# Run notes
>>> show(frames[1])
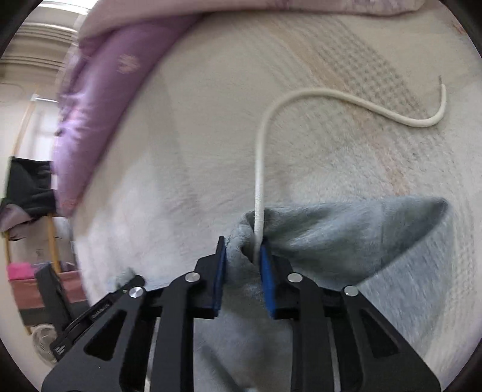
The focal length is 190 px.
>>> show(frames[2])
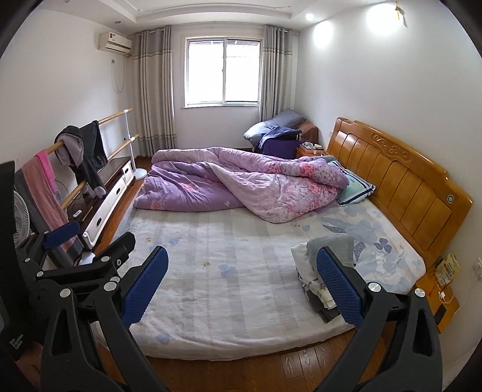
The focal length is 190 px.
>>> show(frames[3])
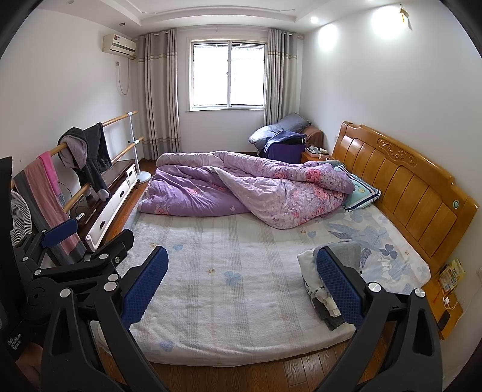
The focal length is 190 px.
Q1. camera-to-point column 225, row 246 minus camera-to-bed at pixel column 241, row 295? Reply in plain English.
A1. Around 257 mm, I think.

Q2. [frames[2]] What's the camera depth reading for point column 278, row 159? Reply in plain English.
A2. The depth is 1611 mm.

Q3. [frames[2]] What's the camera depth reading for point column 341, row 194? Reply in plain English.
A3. It's about 1370 mm away.

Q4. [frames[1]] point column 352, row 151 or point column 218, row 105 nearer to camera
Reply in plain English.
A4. Point column 352, row 151, I think.

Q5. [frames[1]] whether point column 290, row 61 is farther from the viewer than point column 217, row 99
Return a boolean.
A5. False

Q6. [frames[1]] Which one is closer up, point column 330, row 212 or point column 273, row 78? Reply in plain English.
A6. Point column 330, row 212 is closer.

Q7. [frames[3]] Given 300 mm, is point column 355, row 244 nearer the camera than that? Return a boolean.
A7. False

